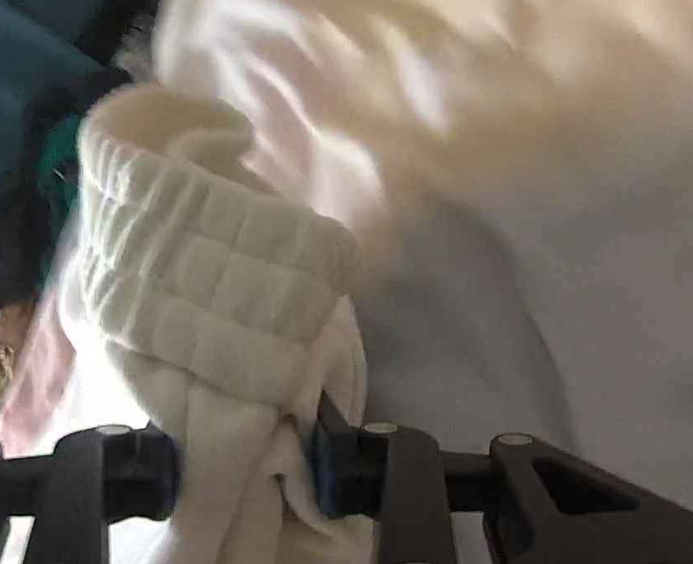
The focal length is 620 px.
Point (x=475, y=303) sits 0.240 m from the camera.
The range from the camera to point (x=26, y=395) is 0.464 m.
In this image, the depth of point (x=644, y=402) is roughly 0.177 m.
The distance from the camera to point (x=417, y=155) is 0.291 m.
